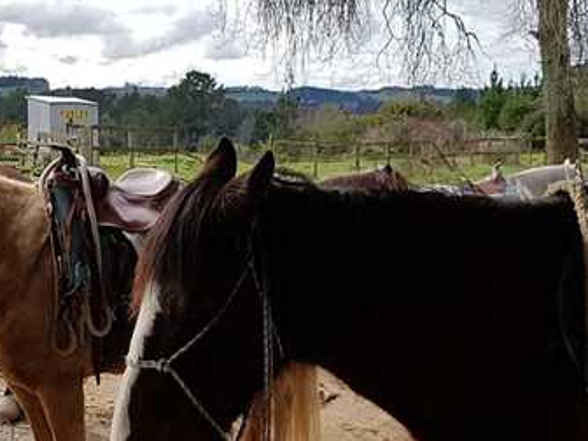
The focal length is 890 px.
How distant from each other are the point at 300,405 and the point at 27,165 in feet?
49.3

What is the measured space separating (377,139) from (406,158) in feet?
2.02

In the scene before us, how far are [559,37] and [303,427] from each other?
6.73m

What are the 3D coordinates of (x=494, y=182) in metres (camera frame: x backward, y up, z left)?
(-5.71, 0.24, -1.26)

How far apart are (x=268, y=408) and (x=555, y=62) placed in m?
8.26

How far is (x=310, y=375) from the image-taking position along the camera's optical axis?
3107 mm

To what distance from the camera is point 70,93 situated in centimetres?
2585

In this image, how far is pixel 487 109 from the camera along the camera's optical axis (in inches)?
679

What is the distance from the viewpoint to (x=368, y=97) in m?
11.9

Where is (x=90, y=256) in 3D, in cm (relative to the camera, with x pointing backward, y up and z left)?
(-361, -15, 83)

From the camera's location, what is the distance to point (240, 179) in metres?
1.93

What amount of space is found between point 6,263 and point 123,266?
1.58 ft

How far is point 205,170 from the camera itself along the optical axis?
76.6 inches

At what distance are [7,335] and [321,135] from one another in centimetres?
1193

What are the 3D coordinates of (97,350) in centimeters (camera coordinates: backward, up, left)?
(-371, -55, 83)

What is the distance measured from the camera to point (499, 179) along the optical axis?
5799 millimetres

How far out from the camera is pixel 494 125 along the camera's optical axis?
17598 millimetres

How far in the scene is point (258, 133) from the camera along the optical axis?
52.9ft
